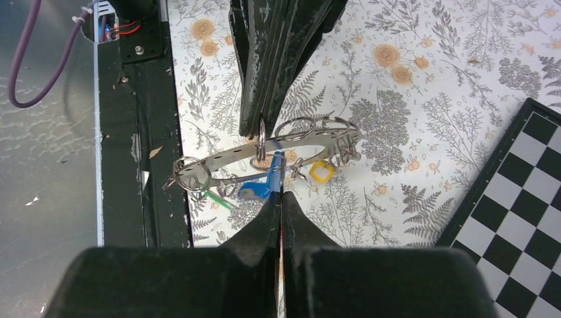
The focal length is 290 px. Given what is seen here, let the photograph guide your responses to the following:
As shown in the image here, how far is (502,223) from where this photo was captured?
0.356 metres

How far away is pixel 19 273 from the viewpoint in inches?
15.39

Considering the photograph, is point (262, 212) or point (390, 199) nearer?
point (262, 212)

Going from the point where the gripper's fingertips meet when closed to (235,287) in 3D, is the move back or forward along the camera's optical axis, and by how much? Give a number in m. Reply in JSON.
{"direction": "back", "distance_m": 0.113}

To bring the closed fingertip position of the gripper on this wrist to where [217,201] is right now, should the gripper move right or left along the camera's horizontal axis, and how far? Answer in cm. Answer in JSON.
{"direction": "left", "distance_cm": 9.1}

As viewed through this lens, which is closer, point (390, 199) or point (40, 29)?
point (390, 199)

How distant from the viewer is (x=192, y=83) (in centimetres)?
45.3

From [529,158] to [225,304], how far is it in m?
0.478

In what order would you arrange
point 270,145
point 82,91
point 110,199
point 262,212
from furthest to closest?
point 82,91, point 110,199, point 270,145, point 262,212

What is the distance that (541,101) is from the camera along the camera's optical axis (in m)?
0.415

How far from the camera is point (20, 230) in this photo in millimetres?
406

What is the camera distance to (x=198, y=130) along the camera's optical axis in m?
0.432

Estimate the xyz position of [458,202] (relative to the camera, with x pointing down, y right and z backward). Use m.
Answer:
(0.054, 0.238, -0.386)

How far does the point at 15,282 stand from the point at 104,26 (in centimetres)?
41.5

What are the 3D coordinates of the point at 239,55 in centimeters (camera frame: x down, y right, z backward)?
(-5.7, -2.3, -15.1)

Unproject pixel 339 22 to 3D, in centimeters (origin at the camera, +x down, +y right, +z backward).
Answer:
(-22.8, 9.2, -46.7)

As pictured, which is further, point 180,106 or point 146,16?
point 146,16

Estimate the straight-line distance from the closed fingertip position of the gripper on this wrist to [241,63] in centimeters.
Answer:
7.3

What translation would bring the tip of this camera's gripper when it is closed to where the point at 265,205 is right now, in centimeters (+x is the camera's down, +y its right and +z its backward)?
(0.0, -0.7, 2.9)

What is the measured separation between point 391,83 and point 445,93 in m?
0.080

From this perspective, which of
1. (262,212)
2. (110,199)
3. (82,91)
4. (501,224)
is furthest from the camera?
(82,91)

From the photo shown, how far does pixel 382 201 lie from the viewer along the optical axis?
392mm

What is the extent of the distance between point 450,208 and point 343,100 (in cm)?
21.2

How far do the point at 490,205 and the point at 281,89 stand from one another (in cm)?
36.7

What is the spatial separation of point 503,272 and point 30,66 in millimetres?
764

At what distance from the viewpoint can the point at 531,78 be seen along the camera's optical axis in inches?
16.72

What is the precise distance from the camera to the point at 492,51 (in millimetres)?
439
